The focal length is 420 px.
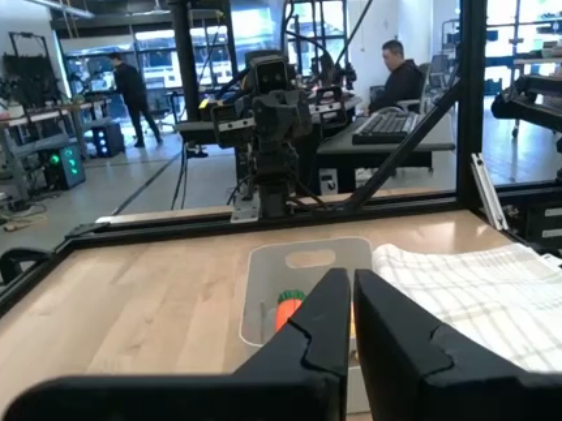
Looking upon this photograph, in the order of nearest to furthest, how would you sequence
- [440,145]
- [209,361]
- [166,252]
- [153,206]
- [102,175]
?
[209,361] → [166,252] → [440,145] → [153,206] → [102,175]

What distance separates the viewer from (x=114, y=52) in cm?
463.1

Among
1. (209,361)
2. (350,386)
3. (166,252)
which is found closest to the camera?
(350,386)

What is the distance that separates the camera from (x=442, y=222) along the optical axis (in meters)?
0.690

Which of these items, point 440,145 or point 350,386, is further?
point 440,145

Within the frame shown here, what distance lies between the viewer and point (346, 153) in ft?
3.386

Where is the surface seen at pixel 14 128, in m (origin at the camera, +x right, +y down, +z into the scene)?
(-2.309, -0.714, 3.860)

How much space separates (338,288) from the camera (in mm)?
91

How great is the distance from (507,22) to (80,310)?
454.2 cm

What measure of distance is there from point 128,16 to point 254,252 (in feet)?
15.879

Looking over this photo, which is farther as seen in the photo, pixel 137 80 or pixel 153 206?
pixel 137 80

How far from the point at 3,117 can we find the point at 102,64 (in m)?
1.443

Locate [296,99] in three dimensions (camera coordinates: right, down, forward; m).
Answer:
(0.022, -0.146, 0.559)

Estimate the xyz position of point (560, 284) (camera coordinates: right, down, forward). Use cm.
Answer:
(30.6, 8.2, 43.6)

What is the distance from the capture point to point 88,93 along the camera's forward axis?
462.0cm

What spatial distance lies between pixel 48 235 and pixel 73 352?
115.00 inches

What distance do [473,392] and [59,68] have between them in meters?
5.357

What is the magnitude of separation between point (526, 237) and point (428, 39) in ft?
13.694

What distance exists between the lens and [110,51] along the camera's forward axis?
468.0 cm

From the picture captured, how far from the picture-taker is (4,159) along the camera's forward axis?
12.205 ft

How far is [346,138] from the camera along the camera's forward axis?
44.44 inches

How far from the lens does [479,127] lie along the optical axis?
68.7 cm

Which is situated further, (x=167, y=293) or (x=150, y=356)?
(x=167, y=293)
